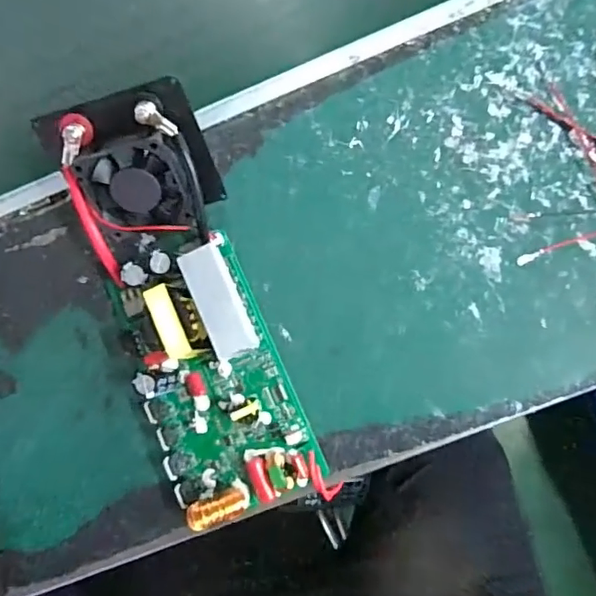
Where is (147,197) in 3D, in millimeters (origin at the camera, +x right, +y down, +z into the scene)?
(-99, -66, 344)

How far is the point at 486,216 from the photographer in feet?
1.189

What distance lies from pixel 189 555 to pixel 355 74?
0.490 meters

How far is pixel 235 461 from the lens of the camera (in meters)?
0.365

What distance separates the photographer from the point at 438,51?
1.232ft

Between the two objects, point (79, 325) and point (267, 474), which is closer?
point (267, 474)

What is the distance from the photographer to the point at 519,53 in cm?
36.8

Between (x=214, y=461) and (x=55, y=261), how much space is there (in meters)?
0.192

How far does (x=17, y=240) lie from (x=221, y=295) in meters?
0.192

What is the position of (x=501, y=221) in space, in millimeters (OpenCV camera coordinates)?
(140, -52, 361)

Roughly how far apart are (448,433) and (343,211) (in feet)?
0.556

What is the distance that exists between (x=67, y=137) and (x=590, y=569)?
1.160 metres

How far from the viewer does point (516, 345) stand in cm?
35.3

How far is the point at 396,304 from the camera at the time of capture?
0.365m

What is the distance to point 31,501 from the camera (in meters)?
0.384

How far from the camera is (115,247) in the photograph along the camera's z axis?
386 millimetres

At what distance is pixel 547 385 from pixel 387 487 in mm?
253

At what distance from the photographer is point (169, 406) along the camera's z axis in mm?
373

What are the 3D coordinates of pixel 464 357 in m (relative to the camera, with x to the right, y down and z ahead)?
(0.113, 0.041, 0.358)

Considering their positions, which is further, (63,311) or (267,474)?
(63,311)

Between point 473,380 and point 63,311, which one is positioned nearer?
point 473,380
